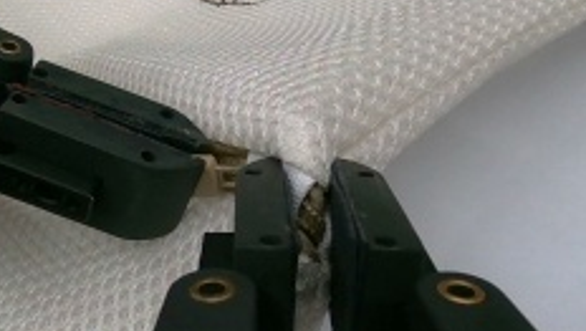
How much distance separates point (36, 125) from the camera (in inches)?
3.55

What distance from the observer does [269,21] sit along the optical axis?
21.9cm

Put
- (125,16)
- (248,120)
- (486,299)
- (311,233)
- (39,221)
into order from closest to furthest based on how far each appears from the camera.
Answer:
(486,299), (311,233), (248,120), (39,221), (125,16)

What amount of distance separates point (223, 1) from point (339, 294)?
18.4 centimetres

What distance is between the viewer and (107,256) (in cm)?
13.6

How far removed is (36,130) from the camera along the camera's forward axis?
0.297ft

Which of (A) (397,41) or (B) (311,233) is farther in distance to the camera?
(A) (397,41)

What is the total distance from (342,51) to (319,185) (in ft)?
0.154

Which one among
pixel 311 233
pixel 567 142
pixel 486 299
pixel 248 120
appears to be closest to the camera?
pixel 486 299

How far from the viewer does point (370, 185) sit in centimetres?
9.4

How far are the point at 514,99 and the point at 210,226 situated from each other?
0.123m

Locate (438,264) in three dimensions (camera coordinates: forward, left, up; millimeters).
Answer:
(157, -41, -28)

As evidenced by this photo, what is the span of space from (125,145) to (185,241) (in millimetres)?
37

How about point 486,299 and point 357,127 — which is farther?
point 357,127

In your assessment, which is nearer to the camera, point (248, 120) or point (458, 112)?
point (248, 120)

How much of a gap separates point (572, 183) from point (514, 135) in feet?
0.077

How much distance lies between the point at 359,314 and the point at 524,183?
116 mm

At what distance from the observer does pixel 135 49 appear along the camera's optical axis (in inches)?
8.29

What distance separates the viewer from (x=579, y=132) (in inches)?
7.29

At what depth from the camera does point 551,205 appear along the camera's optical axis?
6.63 inches

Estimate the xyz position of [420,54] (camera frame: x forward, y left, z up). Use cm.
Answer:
(13.3, -3.0, 2.6)

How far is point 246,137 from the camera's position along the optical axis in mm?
122

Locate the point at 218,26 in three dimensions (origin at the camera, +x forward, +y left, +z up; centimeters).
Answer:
(22.2, 3.0, 5.6)
